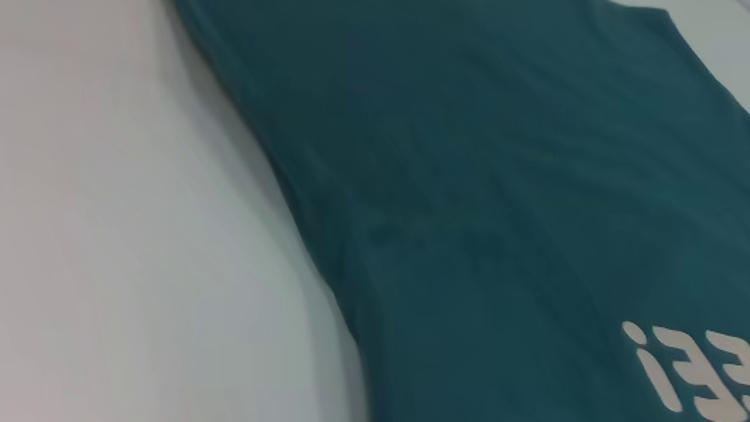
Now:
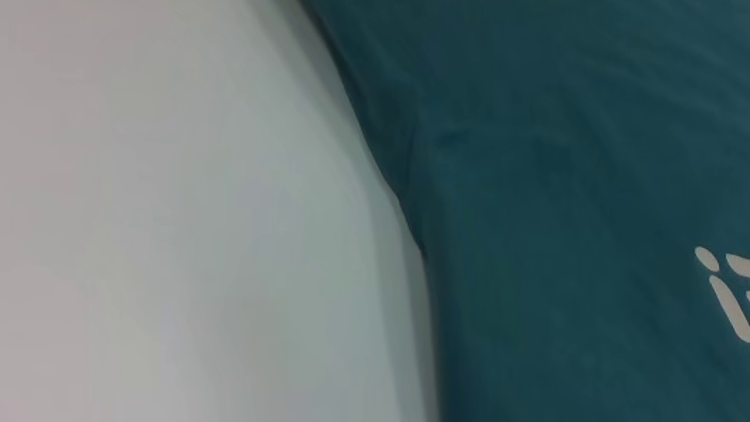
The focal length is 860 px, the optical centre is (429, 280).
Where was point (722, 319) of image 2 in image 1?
[650, 391]
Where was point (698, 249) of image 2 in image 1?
[625, 324]
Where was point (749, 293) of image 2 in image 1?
[676, 363]
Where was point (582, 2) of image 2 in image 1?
[510, 91]
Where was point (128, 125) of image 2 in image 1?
[66, 241]
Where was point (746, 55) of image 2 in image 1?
[670, 132]
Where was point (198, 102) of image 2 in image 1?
[136, 214]
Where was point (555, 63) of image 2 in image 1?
[485, 152]
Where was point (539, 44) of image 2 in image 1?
[469, 135]
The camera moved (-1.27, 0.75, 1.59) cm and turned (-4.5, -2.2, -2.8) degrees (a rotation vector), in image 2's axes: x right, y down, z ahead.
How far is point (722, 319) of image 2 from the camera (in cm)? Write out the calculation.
In image 1: (650, 391)
Lens distortion: small
Without the rotation = (650, 391) rotated by (4.5, 2.2, 2.8) degrees = (680, 335)
Disparity in x = 680 - 722 = -42 px
Pixels from centre = 680 - 429 = 251 px
Depth = (focal length * move right - pixels from centre * move ahead) / disparity = (860 * (-1.27) - 251 * 1.59) / (-42) = (-1092.2 - 399.09) / (-42) = -1491.29 / (-42) = 35.5 cm
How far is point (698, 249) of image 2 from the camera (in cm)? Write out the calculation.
In image 1: (625, 324)
Lens distortion: small
Without the rotation = (625, 324) rotated by (4.5, 2.2, 2.8) degrees = (659, 267)
Disparity in x = 659 - 698 = -39 px
Pixels from centre = 659 - 429 = 230 px
Depth = (focal length * move right - pixels from centre * move ahead) / disparity = (860 * (-1.27) - 230 * 1.59) / (-39) = (-1092.2 - 365.7) / (-39) = -1457.9 / (-39) = 37.4 cm
